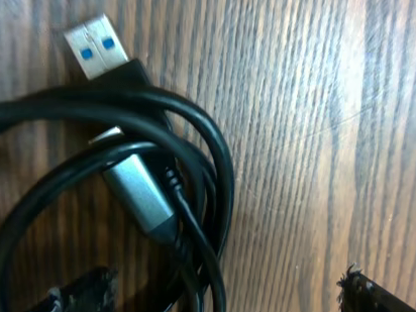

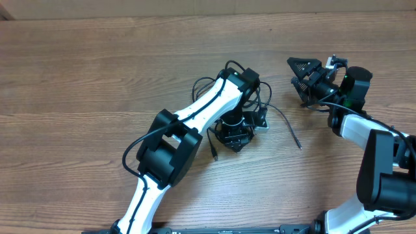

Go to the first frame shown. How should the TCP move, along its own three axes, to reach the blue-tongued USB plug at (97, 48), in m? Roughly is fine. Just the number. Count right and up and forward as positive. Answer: (-0.03, 0.06, 0.02)
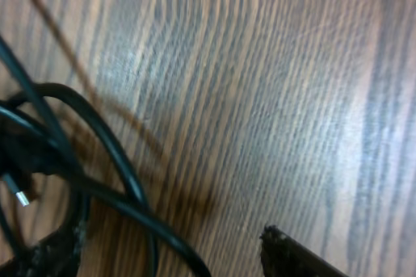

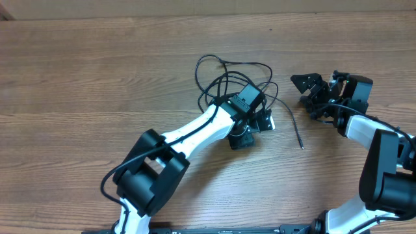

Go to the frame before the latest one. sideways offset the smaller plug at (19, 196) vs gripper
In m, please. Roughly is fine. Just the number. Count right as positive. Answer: -0.07
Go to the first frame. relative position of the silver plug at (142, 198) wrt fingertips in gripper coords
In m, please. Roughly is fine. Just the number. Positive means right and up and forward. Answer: (-0.02, 0.03, 0.00)
